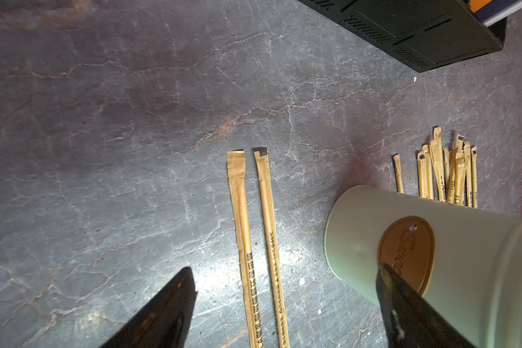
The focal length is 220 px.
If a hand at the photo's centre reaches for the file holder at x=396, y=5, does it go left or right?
right
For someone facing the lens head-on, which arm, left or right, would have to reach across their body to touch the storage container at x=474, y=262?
right
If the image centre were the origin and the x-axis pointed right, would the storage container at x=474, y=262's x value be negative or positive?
positive
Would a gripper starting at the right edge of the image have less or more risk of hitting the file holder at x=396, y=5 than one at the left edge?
more
